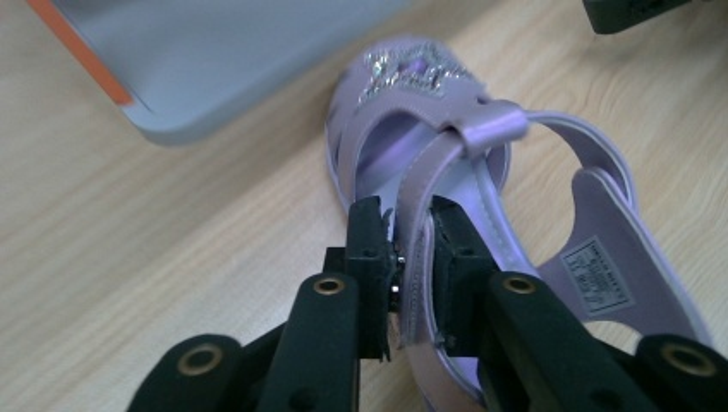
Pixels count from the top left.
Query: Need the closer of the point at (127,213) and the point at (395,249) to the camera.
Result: The point at (395,249)
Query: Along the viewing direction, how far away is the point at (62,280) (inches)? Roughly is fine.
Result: About 6 in
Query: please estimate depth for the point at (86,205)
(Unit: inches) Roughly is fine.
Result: About 7 in
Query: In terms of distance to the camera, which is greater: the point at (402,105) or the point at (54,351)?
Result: The point at (54,351)
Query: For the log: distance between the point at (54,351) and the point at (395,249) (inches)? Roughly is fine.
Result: About 6 in
